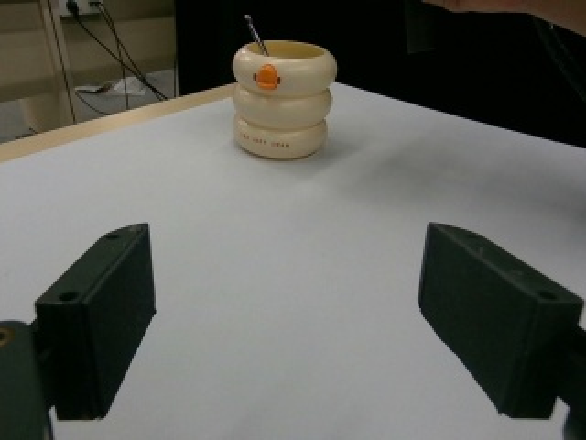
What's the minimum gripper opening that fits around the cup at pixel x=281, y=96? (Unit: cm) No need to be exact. 10
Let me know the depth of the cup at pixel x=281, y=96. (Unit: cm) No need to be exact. 37
